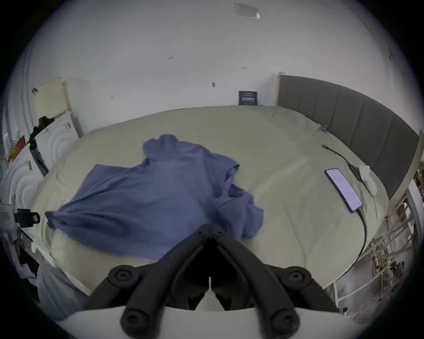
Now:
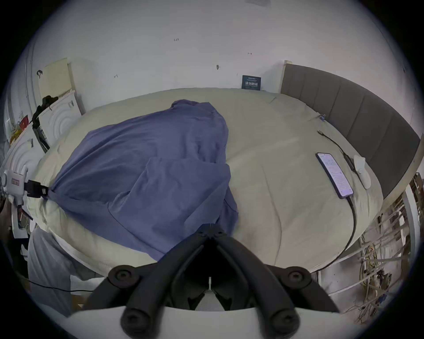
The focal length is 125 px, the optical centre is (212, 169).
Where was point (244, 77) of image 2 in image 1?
[240, 92]
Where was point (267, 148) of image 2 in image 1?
[281, 174]
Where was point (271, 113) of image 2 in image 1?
[276, 132]
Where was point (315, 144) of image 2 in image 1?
[322, 161]
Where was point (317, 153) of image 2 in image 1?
[326, 171]
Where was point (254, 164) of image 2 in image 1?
[272, 196]
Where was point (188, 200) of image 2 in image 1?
hidden
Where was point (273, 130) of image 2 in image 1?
[282, 152]
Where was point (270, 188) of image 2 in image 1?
[291, 218]
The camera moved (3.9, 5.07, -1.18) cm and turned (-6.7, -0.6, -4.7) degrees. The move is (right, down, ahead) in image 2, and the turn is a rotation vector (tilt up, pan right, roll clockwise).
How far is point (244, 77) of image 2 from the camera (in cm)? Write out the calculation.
Same point in image 1: (240, 92)
Lens distortion: too large to triangulate
Depth ≈ 89.7 cm
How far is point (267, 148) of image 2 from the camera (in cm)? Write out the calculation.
Same point in image 1: (281, 174)
Lens distortion: too large to triangulate
Depth ≈ 31.1 cm
